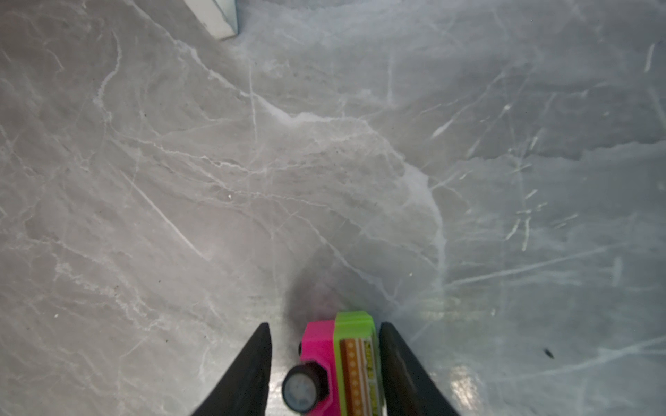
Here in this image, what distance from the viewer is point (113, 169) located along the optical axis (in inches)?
5.04

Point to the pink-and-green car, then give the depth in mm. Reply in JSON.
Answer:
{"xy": [321, 345], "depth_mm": 85}

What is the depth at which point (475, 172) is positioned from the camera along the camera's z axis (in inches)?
4.04

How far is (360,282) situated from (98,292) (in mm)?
138

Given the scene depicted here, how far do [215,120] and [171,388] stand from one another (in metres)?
0.127

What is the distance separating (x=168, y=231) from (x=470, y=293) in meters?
0.146

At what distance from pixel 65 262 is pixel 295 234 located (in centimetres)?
13.1

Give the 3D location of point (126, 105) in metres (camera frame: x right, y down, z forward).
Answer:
(-0.110, -0.049, 0.130)

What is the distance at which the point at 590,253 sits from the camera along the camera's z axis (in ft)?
0.309

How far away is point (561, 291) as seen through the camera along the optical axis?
0.094 meters

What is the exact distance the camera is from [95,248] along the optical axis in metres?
0.126

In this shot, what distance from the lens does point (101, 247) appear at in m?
0.126

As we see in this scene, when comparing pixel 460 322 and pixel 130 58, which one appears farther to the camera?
pixel 130 58

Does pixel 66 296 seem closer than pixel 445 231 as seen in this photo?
No

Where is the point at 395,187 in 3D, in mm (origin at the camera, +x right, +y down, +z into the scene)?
(32, -6, 107)

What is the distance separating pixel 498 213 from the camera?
100 mm

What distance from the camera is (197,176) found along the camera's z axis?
12.1 cm
